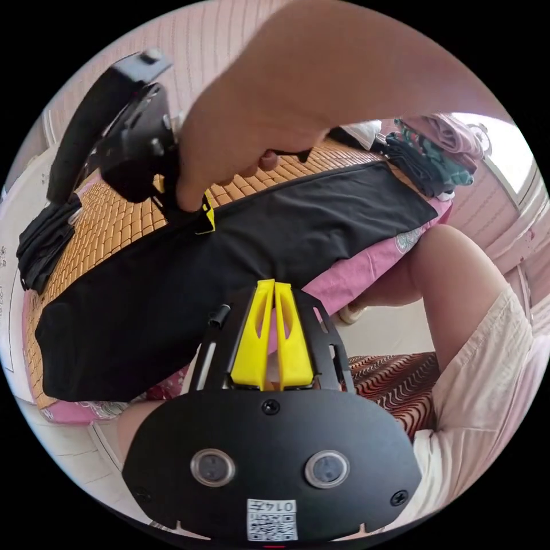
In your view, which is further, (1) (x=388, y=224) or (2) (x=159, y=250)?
(1) (x=388, y=224)

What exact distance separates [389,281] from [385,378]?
261 millimetres

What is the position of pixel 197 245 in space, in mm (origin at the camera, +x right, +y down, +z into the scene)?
(-106, -47, 198)

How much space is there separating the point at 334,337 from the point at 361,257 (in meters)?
0.193

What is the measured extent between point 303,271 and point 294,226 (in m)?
0.073

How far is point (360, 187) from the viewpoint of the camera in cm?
28.7

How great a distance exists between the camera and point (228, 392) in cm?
4.9

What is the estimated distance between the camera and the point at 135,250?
0.604 ft

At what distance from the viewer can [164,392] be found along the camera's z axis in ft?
0.471

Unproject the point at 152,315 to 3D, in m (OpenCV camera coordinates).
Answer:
(-0.147, 0.042, 0.155)

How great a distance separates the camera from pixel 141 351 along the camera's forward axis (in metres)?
0.136

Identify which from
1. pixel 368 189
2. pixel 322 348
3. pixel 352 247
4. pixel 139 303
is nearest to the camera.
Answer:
pixel 322 348

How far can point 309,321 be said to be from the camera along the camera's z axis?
8.7 cm

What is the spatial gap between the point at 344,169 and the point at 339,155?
132 millimetres

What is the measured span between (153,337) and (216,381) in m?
0.148

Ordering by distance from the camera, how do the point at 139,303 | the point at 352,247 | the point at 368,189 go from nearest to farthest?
the point at 139,303
the point at 352,247
the point at 368,189

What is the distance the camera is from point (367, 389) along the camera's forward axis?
0.821 ft

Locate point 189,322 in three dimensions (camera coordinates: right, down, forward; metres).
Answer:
(-0.096, 0.047, 0.160)

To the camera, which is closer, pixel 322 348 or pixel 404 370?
pixel 322 348

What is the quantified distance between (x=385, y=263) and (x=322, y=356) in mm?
262

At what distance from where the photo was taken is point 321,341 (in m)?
0.076

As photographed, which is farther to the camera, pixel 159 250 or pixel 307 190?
pixel 307 190

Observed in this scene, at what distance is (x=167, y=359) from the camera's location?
0.147 metres
